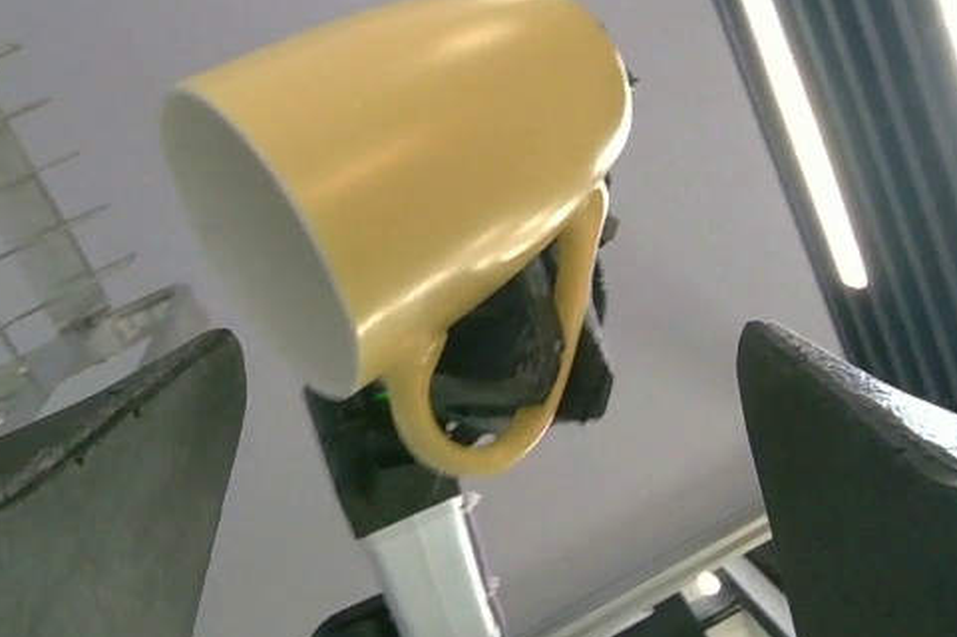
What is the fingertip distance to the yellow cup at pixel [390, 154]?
52 mm
